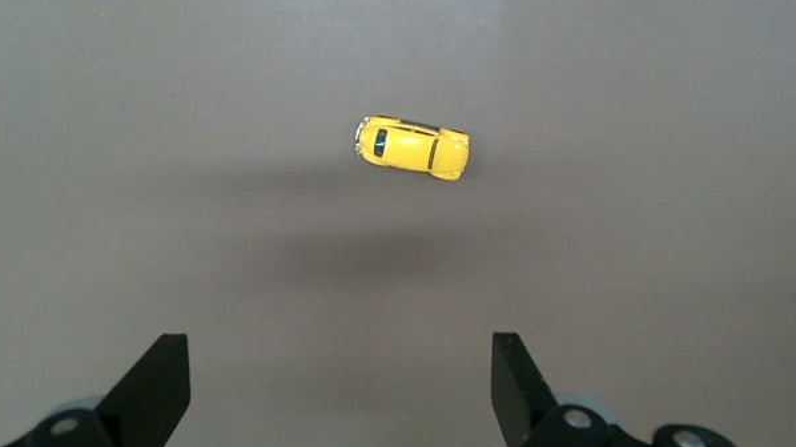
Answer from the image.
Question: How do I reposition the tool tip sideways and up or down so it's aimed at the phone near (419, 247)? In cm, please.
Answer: not in the image

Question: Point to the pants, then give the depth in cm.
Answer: no pants in this image

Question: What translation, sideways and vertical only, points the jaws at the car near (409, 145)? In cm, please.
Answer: 4 cm right / 4 cm up

